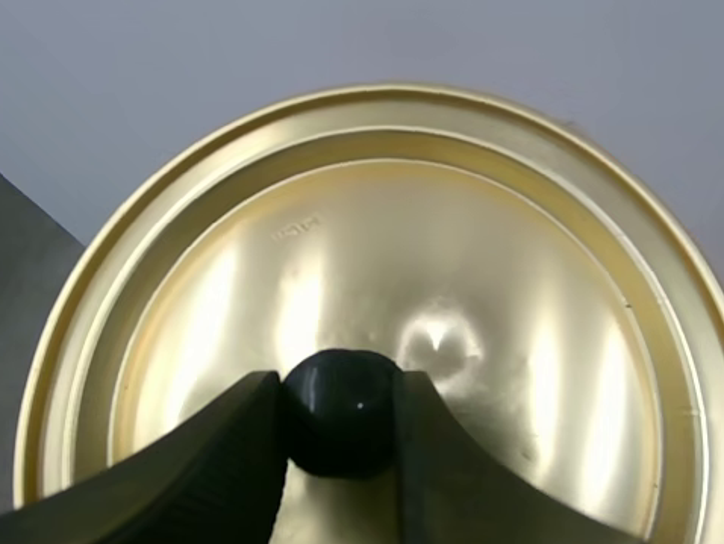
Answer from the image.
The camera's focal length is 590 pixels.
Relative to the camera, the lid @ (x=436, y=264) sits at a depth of 154 millimetres.
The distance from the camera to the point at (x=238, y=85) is 332 millimetres.
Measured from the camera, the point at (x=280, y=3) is 275 millimetres away.
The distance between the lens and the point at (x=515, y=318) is 146 millimetres.
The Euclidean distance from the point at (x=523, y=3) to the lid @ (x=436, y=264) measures 157 millimetres.
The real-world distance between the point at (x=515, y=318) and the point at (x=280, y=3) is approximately 204 millimetres.
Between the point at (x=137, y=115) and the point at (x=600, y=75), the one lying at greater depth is the point at (x=137, y=115).
